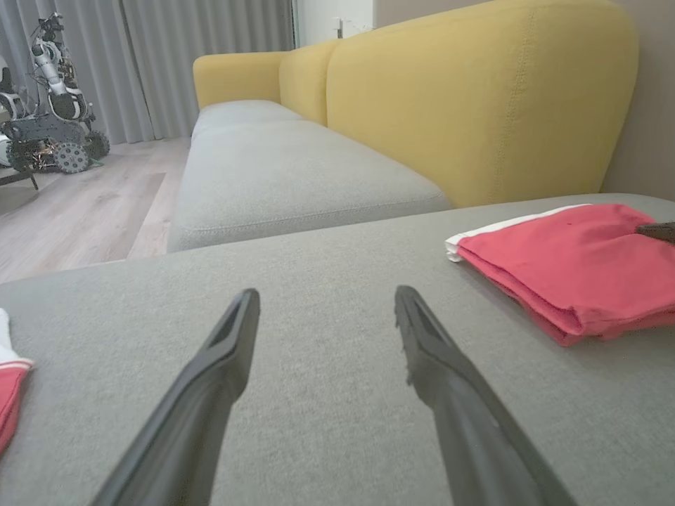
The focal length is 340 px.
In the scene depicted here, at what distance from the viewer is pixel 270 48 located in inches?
129.23

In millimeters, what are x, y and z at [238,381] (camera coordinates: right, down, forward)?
(-24, 31, 80)

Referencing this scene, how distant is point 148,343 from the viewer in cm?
26.2

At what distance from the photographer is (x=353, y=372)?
234 millimetres

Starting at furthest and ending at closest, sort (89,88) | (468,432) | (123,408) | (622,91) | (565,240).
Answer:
(89,88), (622,91), (565,240), (123,408), (468,432)

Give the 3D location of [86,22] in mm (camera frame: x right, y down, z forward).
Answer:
(-2096, -1931, 2768)

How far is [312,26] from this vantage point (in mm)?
2628

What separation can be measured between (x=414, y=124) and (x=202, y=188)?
535 mm

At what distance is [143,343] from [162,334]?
15mm

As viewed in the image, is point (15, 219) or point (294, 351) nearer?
point (294, 351)

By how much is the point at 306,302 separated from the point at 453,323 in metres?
0.122

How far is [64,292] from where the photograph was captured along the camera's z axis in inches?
13.58

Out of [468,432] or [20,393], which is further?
[20,393]

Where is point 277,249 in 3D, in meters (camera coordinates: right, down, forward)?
(-0.072, -0.004, 0.411)

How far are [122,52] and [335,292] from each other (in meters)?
3.681

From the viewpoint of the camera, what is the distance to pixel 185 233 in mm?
583

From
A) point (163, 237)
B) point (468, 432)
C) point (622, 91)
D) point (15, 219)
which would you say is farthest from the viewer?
point (15, 219)

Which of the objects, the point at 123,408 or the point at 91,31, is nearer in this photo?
the point at 123,408

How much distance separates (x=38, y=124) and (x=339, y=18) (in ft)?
7.058

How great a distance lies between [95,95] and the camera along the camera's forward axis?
2.989 metres

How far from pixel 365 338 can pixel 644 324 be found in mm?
198

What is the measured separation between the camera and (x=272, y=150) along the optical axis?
36.00 inches

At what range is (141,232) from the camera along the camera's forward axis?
1381 millimetres
